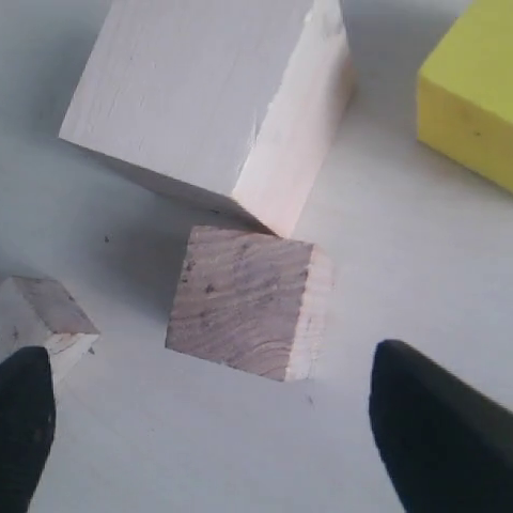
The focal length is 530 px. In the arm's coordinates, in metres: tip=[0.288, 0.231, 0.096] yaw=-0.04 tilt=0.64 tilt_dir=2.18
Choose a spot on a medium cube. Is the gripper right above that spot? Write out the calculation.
Medium cube: at (245, 300)
Where the gripper would land: (286, 359)
Gap right in the picture: about -0.015 m
Gap up in the picture: about 0.019 m
Picture right, in the arm's axes = (cos(yaw), sin(yaw)) = (cos(-0.04), sin(-0.04)) = (0.999, -0.040)
Picture up, in the arm's axes = (-sin(yaw), cos(yaw)) = (0.040, 0.999)
Move = gap right * picture right + gap up * picture up = -0.015 * (0.999, -0.040) + 0.019 * (0.040, 0.999) = (-0.014, 0.020) m
New position = tip + move = (0.288, 0.231) + (-0.014, 0.020) = (0.274, 0.251) m
Distance to move = sqrt((-0.014)^2 + 0.020^2) = 0.024 m
Lined up (within 0.02 m)? 0.024 >= 0.02, so no
